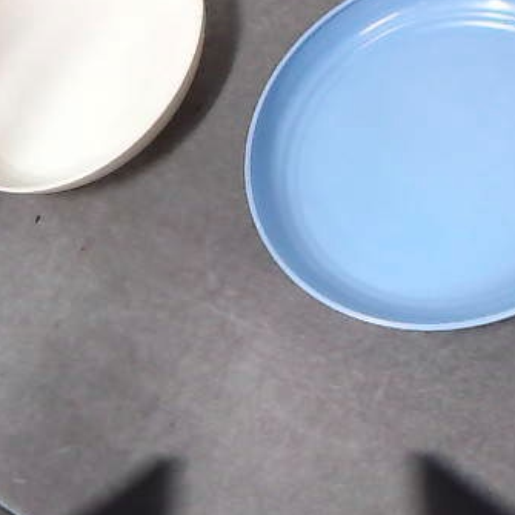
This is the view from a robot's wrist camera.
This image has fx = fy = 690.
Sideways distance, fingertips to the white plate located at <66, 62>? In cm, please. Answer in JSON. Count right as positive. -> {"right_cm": -15.0}
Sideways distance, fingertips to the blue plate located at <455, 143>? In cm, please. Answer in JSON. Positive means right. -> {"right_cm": 8.4}
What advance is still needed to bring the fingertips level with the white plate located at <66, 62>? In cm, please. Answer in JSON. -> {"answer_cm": 38.8}
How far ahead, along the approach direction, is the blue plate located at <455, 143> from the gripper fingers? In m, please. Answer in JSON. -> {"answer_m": 0.262}
